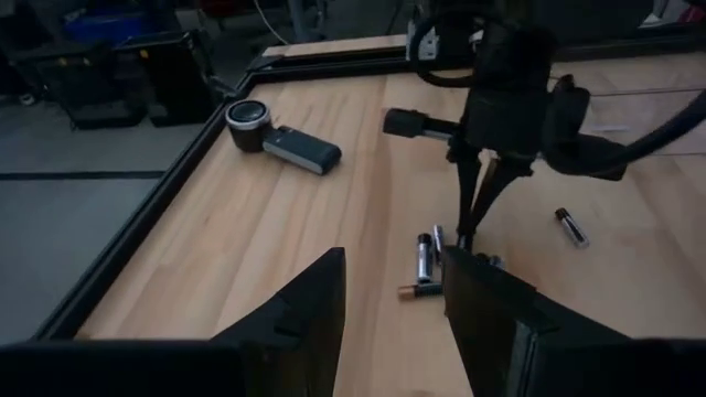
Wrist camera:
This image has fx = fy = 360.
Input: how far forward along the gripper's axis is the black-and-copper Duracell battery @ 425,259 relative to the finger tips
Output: I'd say 18.5 centimetres.
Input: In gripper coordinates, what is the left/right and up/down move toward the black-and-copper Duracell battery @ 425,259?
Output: The gripper should go 5.1 centimetres right and 10.2 centimetres down.
